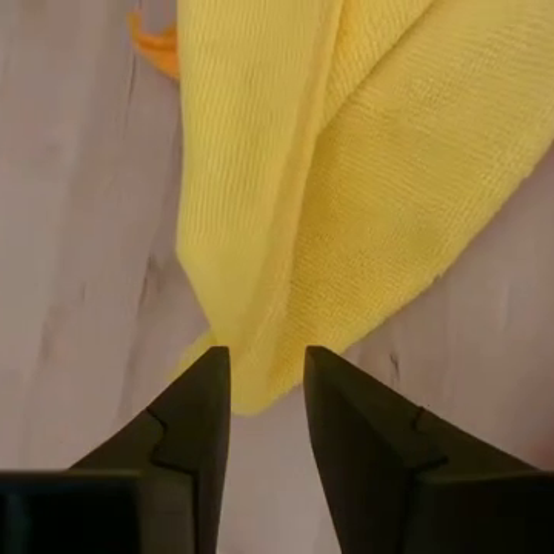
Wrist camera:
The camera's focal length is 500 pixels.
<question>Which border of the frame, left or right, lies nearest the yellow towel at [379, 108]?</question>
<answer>Right.</answer>
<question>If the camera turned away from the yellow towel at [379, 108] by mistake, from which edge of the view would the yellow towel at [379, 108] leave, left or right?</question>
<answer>Right.</answer>
